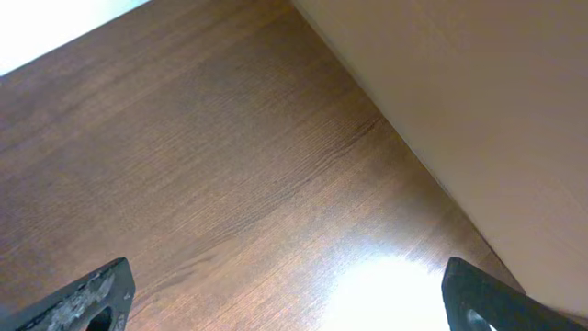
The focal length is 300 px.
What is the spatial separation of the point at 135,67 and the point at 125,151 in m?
0.144

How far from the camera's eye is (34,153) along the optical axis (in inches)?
17.45

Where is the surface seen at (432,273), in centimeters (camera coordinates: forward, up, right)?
(49.2, -18.1, 23.4)

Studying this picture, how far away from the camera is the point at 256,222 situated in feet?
1.538

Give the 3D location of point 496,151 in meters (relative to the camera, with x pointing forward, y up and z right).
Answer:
(0.383, 0.017, 0.266)

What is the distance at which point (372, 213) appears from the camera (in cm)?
49.8

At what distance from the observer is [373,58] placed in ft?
1.556

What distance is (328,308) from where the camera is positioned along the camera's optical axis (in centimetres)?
45.7

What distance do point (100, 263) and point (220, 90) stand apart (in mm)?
319

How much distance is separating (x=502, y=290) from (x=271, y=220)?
0.414 meters

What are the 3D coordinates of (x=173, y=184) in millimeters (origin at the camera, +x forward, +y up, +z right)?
(463, -31, -184)

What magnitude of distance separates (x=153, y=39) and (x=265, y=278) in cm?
43.9

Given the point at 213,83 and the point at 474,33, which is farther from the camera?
the point at 213,83

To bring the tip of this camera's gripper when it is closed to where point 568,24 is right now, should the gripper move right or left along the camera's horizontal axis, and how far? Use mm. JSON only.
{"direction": "right", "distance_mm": 233}

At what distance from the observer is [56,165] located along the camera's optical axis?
444mm

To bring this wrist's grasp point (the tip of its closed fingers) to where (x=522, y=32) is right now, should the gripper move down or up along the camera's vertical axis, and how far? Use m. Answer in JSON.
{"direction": "up", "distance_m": 0.160}

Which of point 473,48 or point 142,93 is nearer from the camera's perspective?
point 473,48

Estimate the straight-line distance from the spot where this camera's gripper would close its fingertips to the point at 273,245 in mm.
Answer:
383

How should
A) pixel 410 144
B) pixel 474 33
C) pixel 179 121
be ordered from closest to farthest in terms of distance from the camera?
pixel 474 33
pixel 179 121
pixel 410 144

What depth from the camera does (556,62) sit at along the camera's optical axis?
0.272 meters

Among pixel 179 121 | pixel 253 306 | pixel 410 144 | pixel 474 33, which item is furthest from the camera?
pixel 410 144

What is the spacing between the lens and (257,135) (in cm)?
49.8

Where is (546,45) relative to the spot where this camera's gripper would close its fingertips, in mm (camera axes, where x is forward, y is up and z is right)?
(175, 144, 233)

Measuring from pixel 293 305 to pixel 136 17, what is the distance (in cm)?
54.6

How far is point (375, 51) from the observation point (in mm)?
460

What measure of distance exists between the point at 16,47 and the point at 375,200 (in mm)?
601
